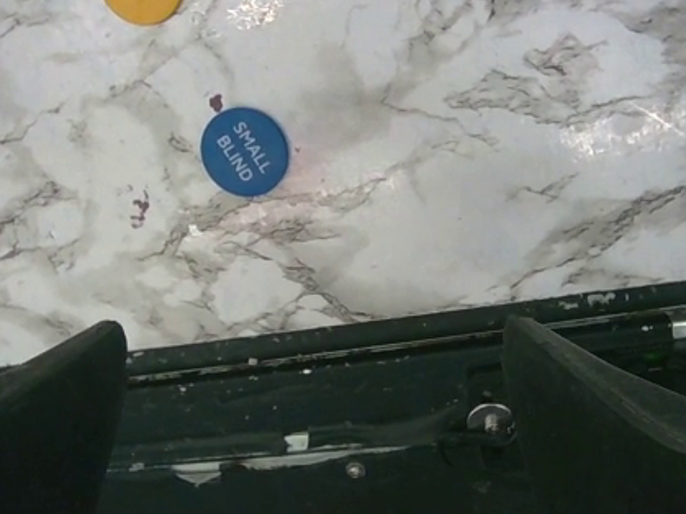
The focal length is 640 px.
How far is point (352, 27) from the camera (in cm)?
31.4
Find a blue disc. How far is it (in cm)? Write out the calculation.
Position in the image: (244, 148)
Edges: (213, 119), (278, 183)
Size in pixels = sqrt((278 - 213)^2 + (183 - 119)^2) = 91 px
Physical size ≈ 4.9 cm
Distance from the camera = focal length * physical size / size in pixels = 640 * 4.9 / 91 = 34.5 cm
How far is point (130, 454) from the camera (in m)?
0.45
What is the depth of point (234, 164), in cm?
35.0
